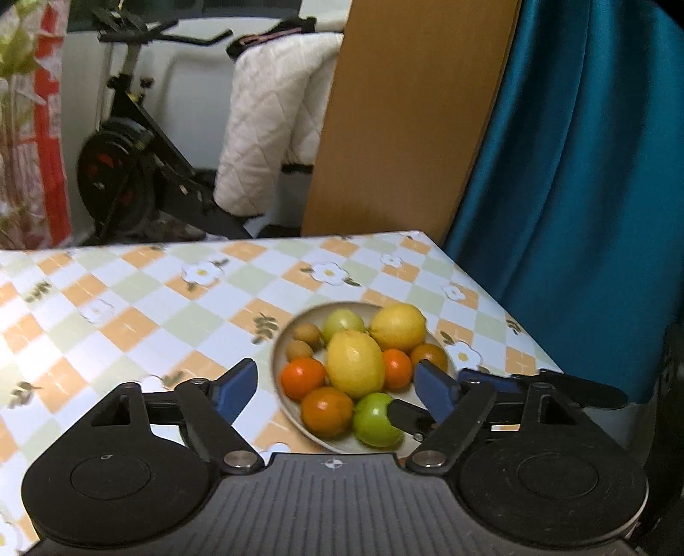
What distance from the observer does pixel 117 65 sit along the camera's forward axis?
2.975 feet

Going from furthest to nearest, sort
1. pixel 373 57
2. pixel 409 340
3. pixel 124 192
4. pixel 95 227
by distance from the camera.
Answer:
1. pixel 95 227
2. pixel 124 192
3. pixel 373 57
4. pixel 409 340

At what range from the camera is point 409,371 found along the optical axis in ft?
0.99

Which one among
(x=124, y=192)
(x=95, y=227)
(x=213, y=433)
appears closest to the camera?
(x=213, y=433)

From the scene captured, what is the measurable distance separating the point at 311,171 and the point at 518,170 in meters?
0.51

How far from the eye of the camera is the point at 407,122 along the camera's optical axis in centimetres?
53.4

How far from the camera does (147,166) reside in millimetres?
931

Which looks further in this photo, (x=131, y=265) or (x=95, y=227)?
(x=95, y=227)

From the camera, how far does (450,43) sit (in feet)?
1.40

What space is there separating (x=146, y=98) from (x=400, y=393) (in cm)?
147.1

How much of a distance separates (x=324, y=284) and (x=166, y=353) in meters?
0.23

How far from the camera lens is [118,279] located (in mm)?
354

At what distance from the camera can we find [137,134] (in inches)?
33.69

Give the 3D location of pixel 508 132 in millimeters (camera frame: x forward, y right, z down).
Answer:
(491, 328, -300)

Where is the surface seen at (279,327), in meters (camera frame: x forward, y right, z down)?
(0.357, -0.064, 0.042)

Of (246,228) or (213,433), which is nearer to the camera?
(213,433)

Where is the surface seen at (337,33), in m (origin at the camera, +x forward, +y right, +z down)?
(0.630, 0.001, -0.663)

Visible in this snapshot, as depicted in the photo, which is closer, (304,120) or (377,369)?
(377,369)

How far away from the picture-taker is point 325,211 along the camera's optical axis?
668 millimetres

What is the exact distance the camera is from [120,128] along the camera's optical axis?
838mm

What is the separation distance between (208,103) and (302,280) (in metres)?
1.07

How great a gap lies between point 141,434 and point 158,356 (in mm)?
263

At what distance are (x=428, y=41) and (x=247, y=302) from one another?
54.2 centimetres
